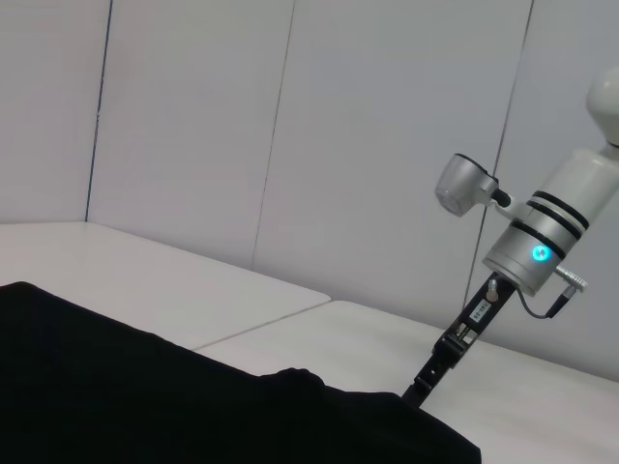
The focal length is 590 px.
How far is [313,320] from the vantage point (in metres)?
0.80

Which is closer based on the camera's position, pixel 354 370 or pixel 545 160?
pixel 354 370

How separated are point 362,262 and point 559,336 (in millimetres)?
295

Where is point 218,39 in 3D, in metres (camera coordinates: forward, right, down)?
(0.998, -0.143, -0.331)

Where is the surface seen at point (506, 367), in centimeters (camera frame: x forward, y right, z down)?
(73.9, 25.3, 16.6)

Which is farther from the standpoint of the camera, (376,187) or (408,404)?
(376,187)

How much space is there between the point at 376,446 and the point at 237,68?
2.317 ft

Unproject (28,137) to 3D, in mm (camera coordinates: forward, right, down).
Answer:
(1023, -472, -168)

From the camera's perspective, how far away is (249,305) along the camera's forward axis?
806mm

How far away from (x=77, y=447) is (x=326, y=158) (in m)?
0.62

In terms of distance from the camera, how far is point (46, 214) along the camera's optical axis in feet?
3.55

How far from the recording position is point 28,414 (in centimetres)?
44.0

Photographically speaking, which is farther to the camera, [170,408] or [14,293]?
[14,293]

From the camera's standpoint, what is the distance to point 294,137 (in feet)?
3.14

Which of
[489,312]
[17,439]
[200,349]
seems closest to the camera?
[17,439]

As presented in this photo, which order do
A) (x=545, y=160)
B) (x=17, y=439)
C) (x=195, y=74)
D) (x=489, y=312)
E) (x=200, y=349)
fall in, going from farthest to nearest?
(x=195, y=74) → (x=545, y=160) → (x=200, y=349) → (x=489, y=312) → (x=17, y=439)

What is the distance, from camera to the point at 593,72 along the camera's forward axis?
754mm

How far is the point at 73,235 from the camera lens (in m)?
1.03

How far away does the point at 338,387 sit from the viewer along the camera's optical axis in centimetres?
58.8

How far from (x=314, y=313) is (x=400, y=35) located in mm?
423

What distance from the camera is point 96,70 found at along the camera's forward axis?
107.9 cm

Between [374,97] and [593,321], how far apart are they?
1.429ft
